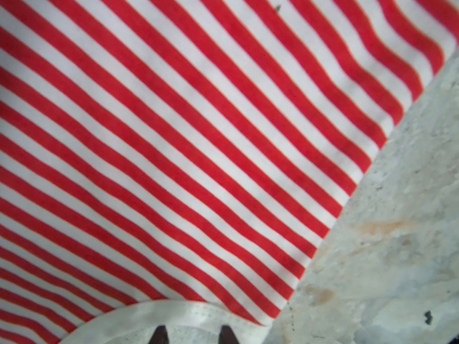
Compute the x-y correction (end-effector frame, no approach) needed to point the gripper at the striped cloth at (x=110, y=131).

1.2 inches left, 2.5 inches up

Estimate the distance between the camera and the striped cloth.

3.6 inches

